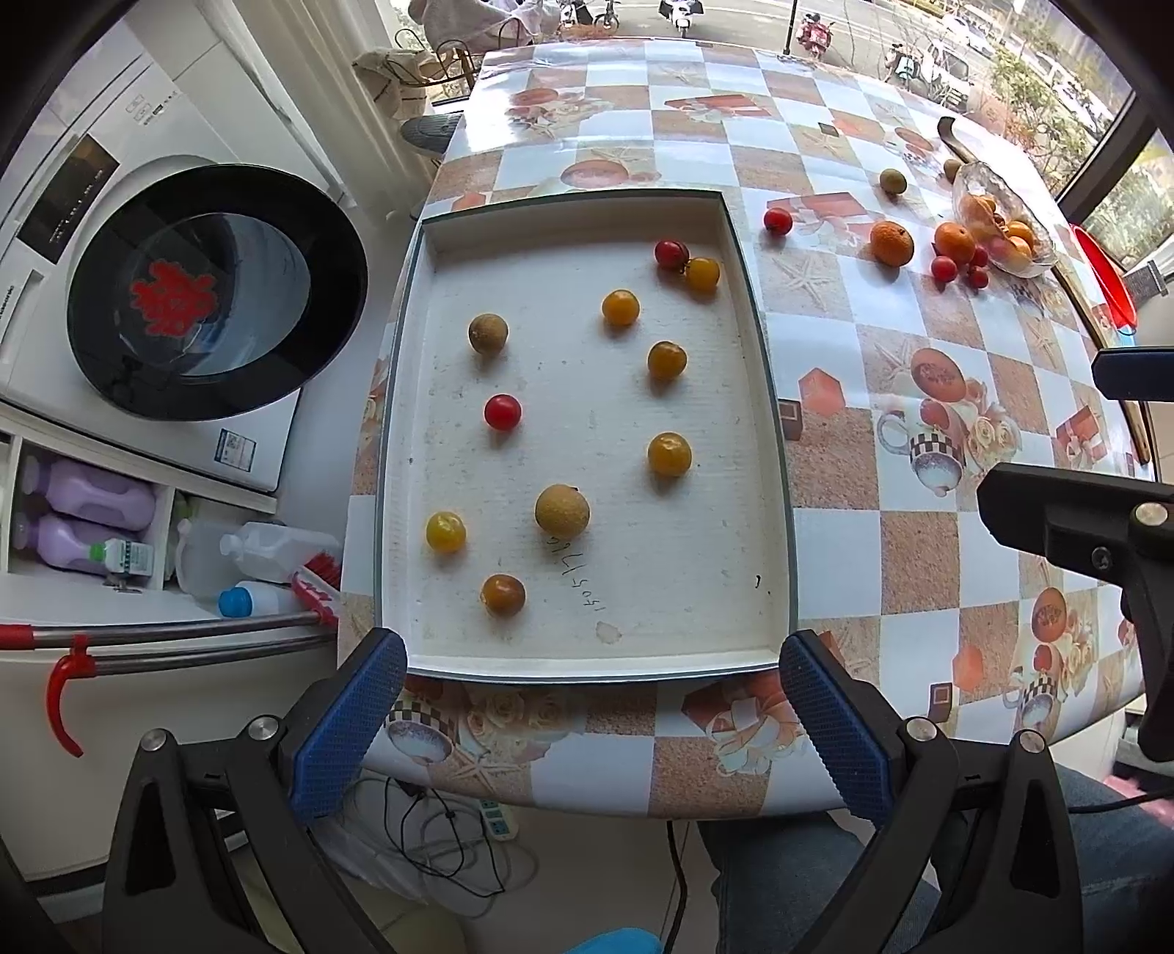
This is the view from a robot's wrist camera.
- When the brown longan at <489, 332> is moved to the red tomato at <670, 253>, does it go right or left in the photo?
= right
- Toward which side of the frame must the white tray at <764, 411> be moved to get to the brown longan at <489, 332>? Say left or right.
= left
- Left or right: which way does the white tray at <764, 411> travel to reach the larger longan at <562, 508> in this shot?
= left
